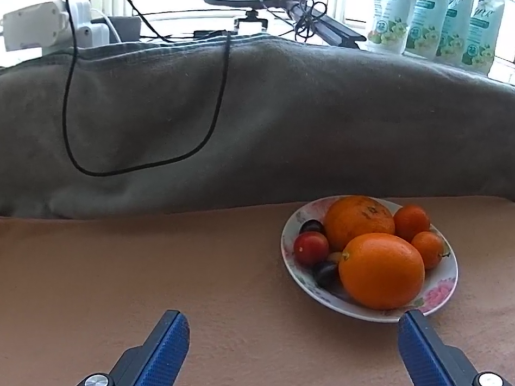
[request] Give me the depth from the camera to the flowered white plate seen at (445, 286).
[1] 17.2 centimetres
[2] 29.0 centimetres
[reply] [2] 29.0 centimetres
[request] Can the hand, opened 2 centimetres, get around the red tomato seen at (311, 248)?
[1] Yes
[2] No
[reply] [2] No
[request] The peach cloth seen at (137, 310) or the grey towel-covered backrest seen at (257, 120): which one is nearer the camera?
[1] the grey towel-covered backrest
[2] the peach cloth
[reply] [2] the peach cloth
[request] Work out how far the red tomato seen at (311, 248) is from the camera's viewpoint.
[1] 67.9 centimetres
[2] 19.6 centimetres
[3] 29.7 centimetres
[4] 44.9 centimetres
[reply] [3] 29.7 centimetres
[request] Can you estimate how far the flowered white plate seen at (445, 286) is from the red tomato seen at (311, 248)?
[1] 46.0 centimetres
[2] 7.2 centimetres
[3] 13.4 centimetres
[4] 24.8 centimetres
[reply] [3] 13.4 centimetres
